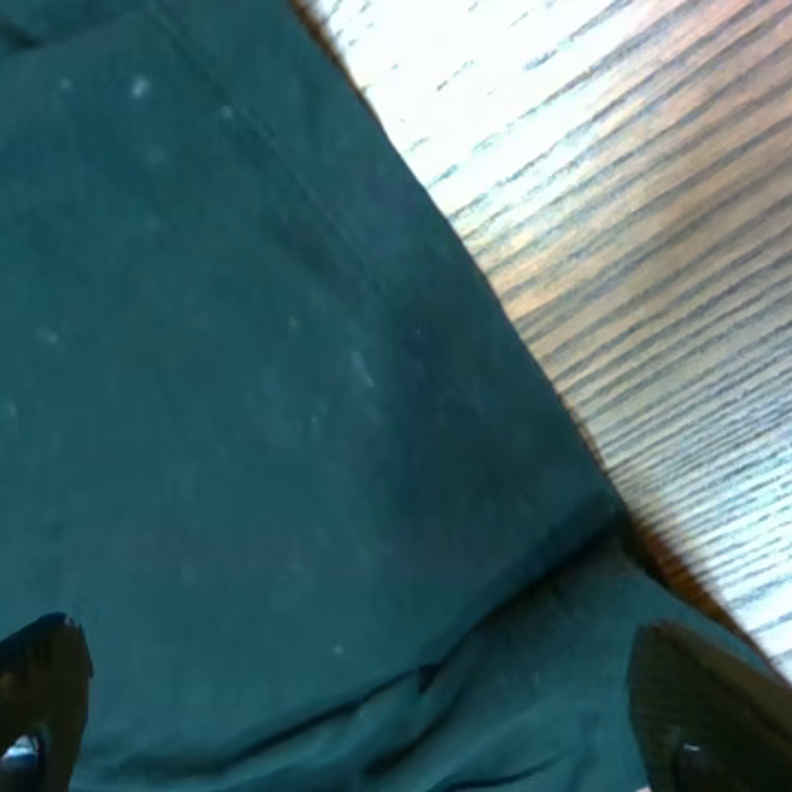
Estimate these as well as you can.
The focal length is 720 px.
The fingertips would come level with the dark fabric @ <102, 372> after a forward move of 12.4 cm.
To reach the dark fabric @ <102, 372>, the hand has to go left.
